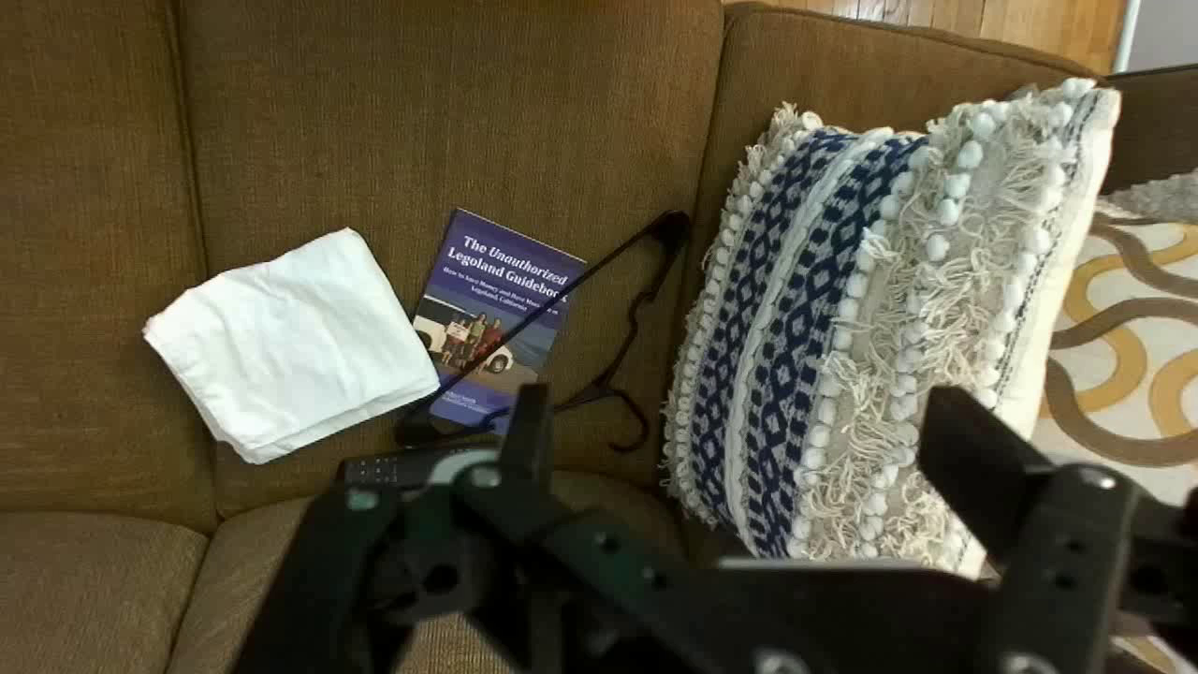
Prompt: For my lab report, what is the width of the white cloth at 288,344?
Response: 22.5 cm

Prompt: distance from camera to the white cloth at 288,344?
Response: 71.6 cm

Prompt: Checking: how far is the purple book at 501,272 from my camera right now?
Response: 76.5 cm

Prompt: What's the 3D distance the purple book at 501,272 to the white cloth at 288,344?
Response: 23.4 cm

